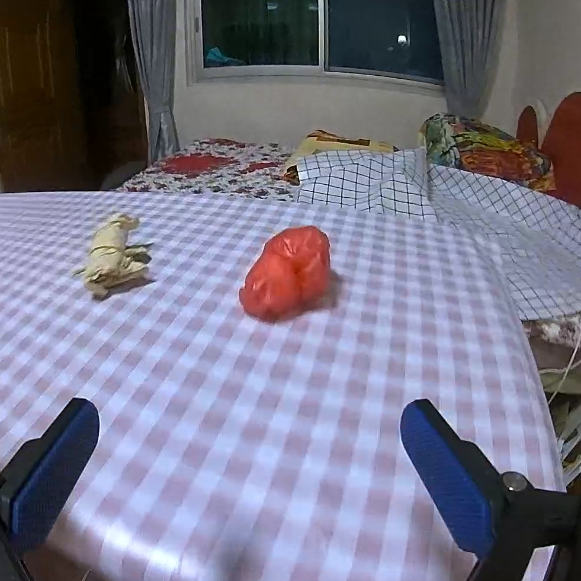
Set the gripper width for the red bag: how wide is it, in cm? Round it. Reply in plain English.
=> The estimated width of the red bag is 6 cm.
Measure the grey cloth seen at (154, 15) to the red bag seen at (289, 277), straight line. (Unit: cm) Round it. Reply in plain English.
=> A straight line from the grey cloth seen at (154, 15) to the red bag seen at (289, 277) would be 228 cm long.
